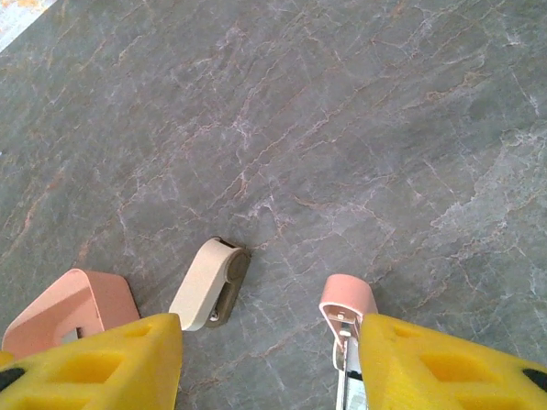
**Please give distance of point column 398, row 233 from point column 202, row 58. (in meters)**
About 0.23 meters

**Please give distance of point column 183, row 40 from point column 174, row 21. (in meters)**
About 0.03 meters

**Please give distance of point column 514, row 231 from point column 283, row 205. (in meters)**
About 0.14 meters

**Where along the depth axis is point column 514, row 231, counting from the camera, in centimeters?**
About 19 centimeters

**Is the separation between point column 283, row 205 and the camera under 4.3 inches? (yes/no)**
No

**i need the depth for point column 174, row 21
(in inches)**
About 14 inches

